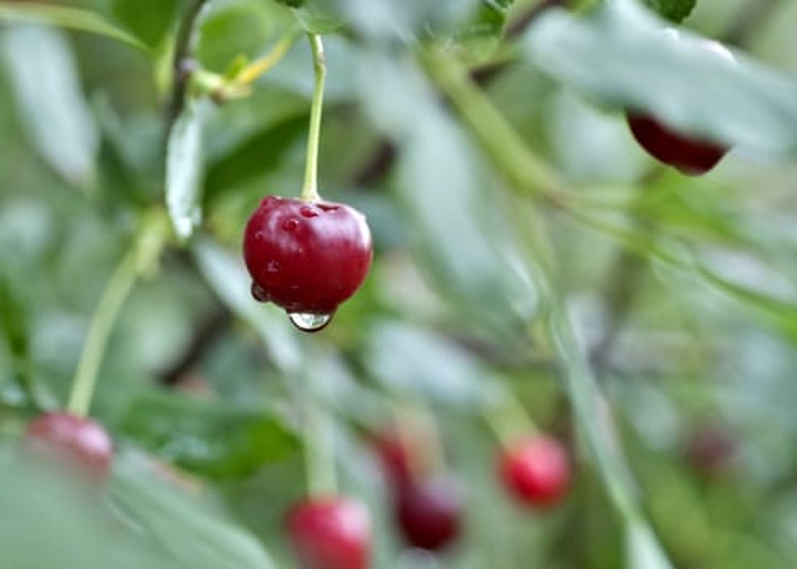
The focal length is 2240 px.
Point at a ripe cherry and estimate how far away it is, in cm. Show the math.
Pixel: (675, 140)
Edge pixels: (670, 165), (705, 41)
Size in pixels = √((705 − 670)² + (165 − 41)²) = 129 px
Actual size ≈ 1.8 cm
Distance = focal length × actual size / size in pixels = 2240 × 1.8 / 129 = 31.3 cm
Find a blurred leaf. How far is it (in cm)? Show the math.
Pixel: (207, 434)
Edge pixels: (122, 418), (291, 451)
Size in pixels = √((291 − 122)² + (451 − 418)²) = 172 px
Actual size ≈ 2.9 cm
Distance = focal length × actual size / size in pixels = 2240 × 2.9 / 172 = 37.8 cm
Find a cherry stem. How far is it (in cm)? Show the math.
Pixel: (111, 312)
Edge pixels: (69, 412), (156, 217)
Size in pixels = √((156 − 69)² + (412 − 217)²) = 214 px
Actual size ≈ 3.7 cm
Distance = focal length × actual size / size in pixels = 2240 × 3.7 / 214 = 38.7 cm
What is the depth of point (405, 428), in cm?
56.0
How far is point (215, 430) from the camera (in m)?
0.373
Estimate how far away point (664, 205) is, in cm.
42.0
